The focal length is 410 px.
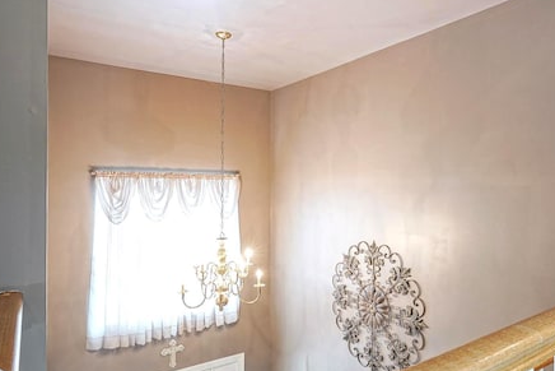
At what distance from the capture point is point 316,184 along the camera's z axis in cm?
439

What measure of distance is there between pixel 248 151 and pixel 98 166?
5.32 ft

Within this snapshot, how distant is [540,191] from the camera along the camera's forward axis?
7.53ft

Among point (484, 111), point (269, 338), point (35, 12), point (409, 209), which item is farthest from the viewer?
point (269, 338)

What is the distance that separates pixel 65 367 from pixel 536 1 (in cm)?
495

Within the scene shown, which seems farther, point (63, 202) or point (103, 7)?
point (63, 202)

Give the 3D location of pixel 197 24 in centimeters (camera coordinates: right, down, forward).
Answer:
(-59, -123, 322)

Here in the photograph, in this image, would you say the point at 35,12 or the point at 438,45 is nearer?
the point at 35,12

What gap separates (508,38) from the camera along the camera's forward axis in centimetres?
247

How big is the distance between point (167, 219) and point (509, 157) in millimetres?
3393

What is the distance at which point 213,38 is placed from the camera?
350 centimetres

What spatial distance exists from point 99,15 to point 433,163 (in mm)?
2704

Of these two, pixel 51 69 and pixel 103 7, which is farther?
pixel 51 69

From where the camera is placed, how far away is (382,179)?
3.52 m

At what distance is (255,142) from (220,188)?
2.38ft

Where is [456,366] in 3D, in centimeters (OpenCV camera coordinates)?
(32, 32, 69)

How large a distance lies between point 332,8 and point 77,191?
9.82ft

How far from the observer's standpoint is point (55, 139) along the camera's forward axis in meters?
4.11

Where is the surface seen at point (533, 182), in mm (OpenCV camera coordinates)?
(1575, -15, 2327)

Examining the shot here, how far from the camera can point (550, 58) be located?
2241 millimetres

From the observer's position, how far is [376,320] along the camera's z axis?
3.53 metres

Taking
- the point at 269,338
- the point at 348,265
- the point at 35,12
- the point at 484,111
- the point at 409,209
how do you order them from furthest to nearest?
1. the point at 269,338
2. the point at 348,265
3. the point at 409,209
4. the point at 484,111
5. the point at 35,12

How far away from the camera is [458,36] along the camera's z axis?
2.81m
